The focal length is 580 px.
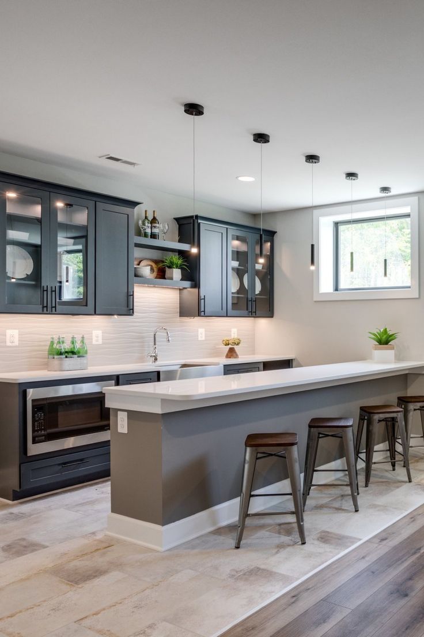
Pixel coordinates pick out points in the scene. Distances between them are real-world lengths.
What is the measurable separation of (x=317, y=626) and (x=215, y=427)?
1.41 metres

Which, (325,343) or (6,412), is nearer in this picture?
(6,412)

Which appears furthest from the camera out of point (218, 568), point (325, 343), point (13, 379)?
point (325, 343)

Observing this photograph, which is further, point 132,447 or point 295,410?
point 295,410

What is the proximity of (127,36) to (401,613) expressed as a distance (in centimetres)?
283

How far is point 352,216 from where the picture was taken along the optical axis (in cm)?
650

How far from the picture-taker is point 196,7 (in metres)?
2.44

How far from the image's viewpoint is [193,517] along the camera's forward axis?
3.34 metres

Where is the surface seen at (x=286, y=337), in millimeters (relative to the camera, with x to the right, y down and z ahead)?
(902, 226, 6961)

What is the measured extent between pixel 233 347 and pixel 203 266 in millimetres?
1033

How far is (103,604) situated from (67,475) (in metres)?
1.98

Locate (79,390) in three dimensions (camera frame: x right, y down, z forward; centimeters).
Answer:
(-102, 56, 446)

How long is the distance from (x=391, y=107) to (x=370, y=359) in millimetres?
3245

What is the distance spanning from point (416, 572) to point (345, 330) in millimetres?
3811

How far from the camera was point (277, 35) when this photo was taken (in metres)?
2.67

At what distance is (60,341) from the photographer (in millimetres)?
4691

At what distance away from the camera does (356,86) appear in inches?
128

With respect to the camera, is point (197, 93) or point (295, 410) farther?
point (295, 410)

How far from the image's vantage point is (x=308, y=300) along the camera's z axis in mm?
6758

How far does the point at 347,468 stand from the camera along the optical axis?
12.6 ft

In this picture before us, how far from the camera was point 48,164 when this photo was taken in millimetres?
4906

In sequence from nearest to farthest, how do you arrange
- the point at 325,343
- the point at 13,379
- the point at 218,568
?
the point at 218,568
the point at 13,379
the point at 325,343

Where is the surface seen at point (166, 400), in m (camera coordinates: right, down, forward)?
(-0.25, 0.45, 3.14)
